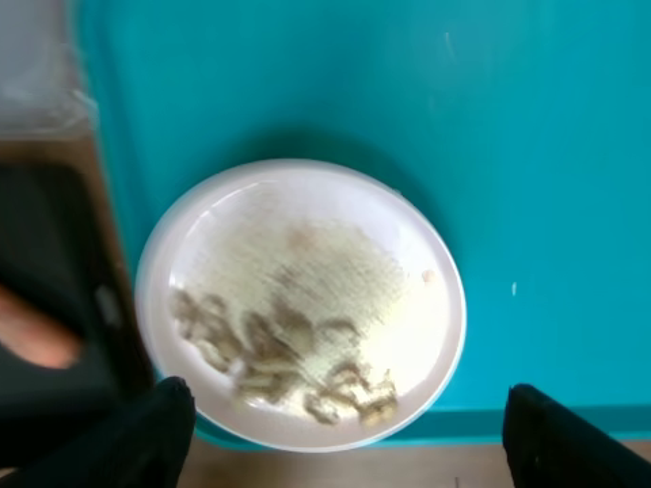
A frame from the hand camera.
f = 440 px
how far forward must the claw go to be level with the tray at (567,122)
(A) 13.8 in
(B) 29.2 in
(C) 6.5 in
C
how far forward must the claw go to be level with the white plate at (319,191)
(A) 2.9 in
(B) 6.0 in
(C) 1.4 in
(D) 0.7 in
B
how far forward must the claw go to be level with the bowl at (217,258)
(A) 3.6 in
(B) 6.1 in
B
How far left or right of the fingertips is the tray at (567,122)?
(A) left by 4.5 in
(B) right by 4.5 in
B
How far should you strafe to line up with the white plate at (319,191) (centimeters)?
Left by 1.6 cm.
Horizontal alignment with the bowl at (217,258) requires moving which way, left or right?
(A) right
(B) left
B
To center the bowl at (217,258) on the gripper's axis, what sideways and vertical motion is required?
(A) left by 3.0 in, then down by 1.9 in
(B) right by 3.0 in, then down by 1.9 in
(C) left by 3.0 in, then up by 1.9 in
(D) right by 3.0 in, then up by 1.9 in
A
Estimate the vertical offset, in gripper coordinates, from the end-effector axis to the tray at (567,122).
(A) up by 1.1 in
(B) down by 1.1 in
A
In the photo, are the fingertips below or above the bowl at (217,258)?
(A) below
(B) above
A
